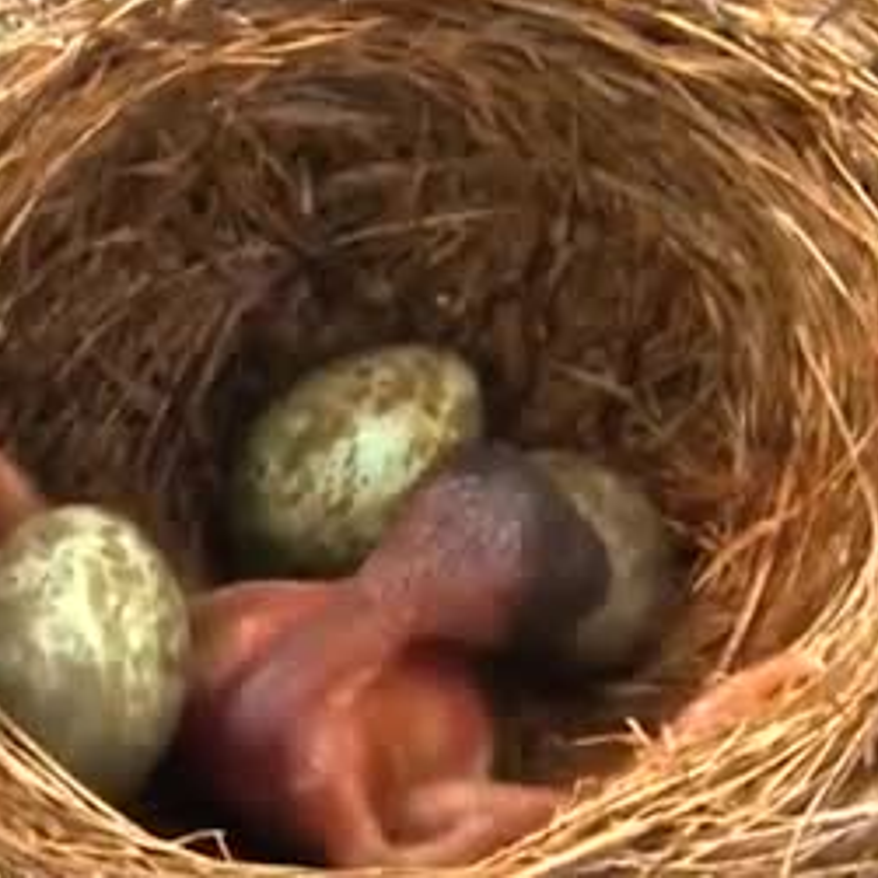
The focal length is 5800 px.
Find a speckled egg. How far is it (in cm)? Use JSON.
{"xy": [82, 641], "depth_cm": 35.7}
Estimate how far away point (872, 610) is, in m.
0.350
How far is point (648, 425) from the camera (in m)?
0.399
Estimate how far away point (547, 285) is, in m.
0.400
